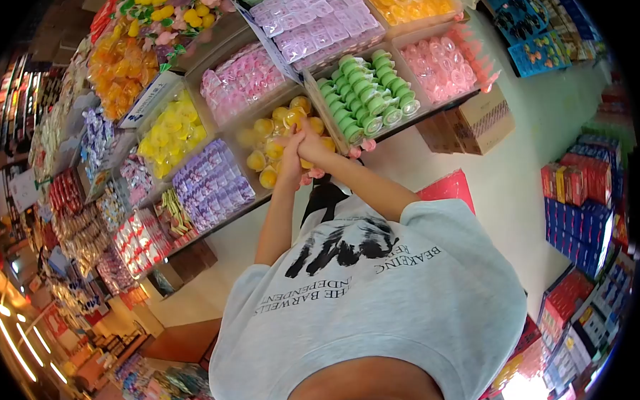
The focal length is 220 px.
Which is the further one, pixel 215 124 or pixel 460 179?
pixel 460 179

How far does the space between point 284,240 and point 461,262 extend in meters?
0.36

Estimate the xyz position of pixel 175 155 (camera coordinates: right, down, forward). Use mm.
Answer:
(-476, -150, 602)

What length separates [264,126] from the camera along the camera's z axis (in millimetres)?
667

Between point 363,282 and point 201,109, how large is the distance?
0.68m

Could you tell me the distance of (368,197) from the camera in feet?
1.46

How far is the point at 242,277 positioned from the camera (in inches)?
15.85

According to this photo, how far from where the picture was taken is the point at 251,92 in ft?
1.85

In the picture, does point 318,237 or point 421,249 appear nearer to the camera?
point 421,249

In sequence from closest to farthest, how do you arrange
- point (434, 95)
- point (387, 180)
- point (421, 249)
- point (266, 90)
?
point (421, 249) → point (387, 180) → point (266, 90) → point (434, 95)

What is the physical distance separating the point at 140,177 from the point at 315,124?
77.3 centimetres

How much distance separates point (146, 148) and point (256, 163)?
429 millimetres

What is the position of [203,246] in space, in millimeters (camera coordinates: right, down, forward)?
(-912, 367, 1531)

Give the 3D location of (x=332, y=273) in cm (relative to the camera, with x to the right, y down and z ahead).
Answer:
(1.7, 9.9, 28.3)

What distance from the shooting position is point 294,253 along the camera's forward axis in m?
0.39

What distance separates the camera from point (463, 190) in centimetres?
139.8

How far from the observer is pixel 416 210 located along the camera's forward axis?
363 millimetres

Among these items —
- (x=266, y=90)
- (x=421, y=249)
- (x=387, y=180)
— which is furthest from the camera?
(x=266, y=90)

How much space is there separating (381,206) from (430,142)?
3.395 feet

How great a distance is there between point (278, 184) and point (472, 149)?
3.053ft

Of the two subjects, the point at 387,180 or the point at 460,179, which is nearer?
the point at 387,180

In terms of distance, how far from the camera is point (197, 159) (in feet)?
2.18

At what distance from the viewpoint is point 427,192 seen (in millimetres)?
1410
